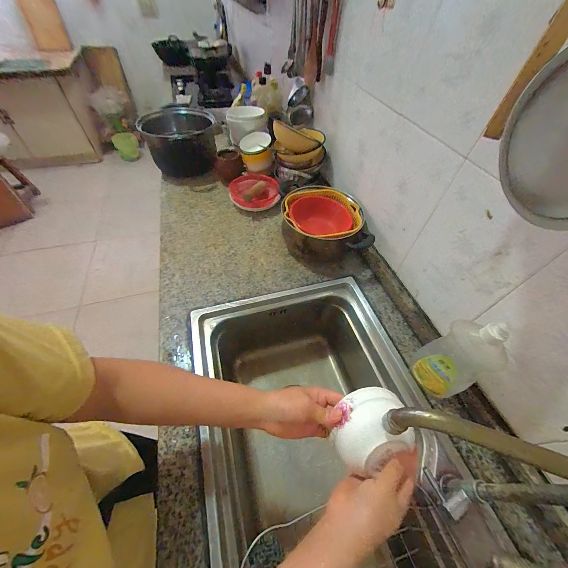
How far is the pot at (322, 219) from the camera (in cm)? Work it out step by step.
Endpoints: (282, 234), (373, 235)
True size ≈ 27.3 cm
Size in pixels = √((373 − 282)² + (235 − 234)²) = 91 px
Focal length ≈ 250 px
Distance = focal length × true size ÷ size in pixels = 250 × 27.3 ÷ 91 = 75.0 cm
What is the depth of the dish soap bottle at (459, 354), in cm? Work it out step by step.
Endpoints: (417, 381), (506, 327)
True size ≈ 18.9 cm
Size in pixels = √((506 − 417)² + (381 − 327)²) = 104 px
Distance = focal length × true size ÷ size in pixels = 250 × 18.9 ÷ 104 = 45.4 cm
